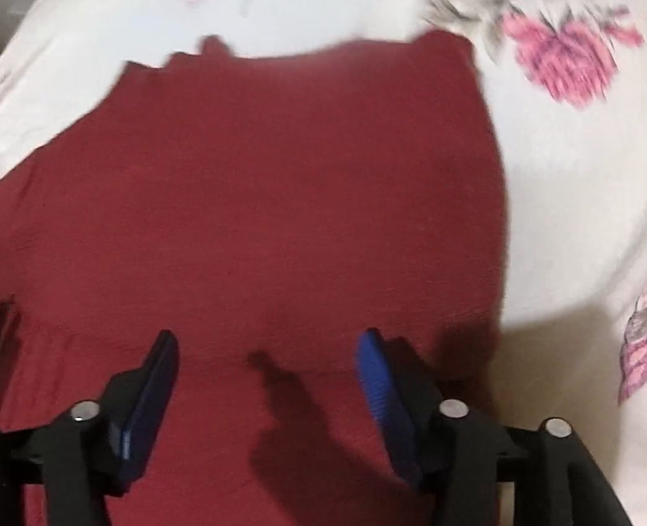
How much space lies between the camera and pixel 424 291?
0.155 meters

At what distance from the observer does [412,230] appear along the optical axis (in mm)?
170

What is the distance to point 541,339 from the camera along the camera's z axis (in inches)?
5.63

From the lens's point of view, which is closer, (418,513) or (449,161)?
(418,513)

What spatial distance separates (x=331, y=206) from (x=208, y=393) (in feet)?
0.362

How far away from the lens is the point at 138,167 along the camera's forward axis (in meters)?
0.252

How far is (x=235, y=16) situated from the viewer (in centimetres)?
31.5

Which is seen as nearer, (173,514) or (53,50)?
(173,514)

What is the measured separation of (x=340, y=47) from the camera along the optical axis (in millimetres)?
224

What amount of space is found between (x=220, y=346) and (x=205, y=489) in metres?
0.071

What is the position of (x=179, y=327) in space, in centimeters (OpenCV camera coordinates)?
(-7.5, 3.5, 18.7)

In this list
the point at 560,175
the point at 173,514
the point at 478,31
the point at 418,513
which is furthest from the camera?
the point at 478,31

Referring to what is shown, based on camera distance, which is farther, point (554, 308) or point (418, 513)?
point (554, 308)

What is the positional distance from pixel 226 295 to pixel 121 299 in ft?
0.244

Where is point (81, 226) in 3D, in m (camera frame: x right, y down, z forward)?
(-0.184, -0.026, 0.246)

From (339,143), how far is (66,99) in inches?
15.45

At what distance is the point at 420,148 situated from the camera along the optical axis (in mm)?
186

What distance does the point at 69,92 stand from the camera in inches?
14.56

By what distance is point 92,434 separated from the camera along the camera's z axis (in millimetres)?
64

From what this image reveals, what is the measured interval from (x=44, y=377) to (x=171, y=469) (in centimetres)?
12.0

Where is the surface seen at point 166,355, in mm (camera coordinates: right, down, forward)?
(-44, 27, 98)

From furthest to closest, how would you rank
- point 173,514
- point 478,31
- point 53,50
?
point 53,50 → point 478,31 → point 173,514

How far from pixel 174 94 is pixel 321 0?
0.157 meters
